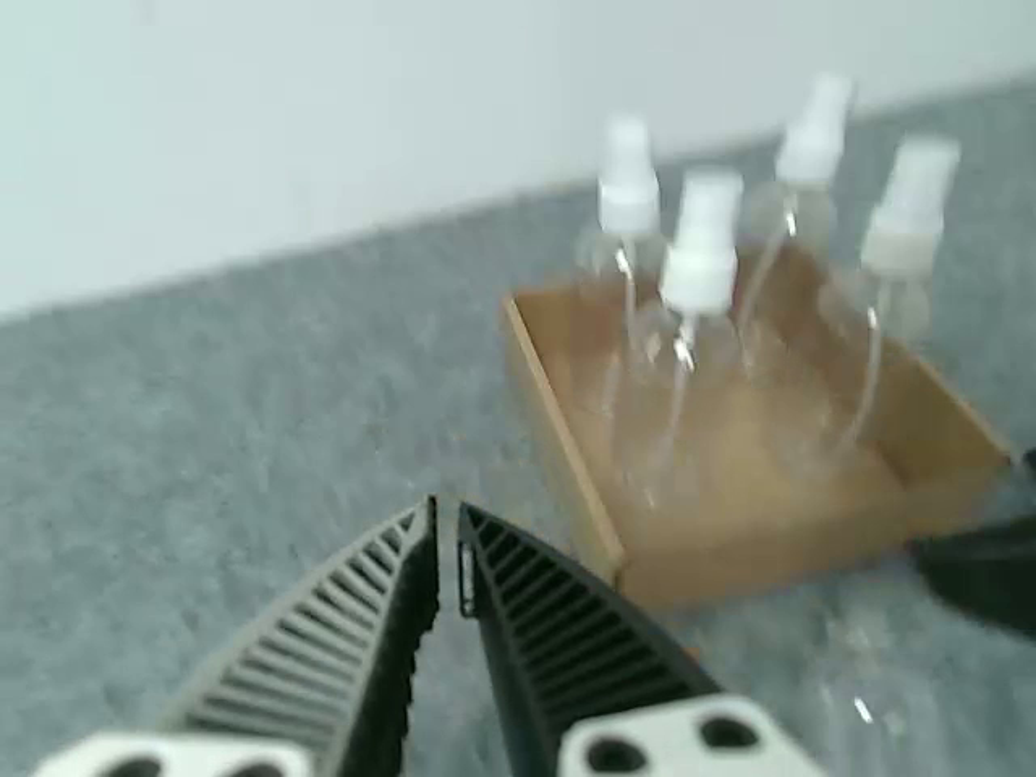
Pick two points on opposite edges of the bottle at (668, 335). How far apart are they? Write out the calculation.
Real span ≈ 3.8 cm
Edge pixels: (630, 328), (738, 348)
Span in the image = √((738 - 630)² + (348 - 328)²) = 110 px
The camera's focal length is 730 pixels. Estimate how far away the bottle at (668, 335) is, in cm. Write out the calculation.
Distance = focal length · real span / span in the image = 730 · 3.8 / 110 = 25.2 cm
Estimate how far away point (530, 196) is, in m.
0.506
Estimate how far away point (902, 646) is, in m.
0.267
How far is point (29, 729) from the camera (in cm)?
26.3
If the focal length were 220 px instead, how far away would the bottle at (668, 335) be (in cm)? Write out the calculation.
Distance = focal length · real span / span in the image = 220 · 3.8 / 110 = 7.6 cm
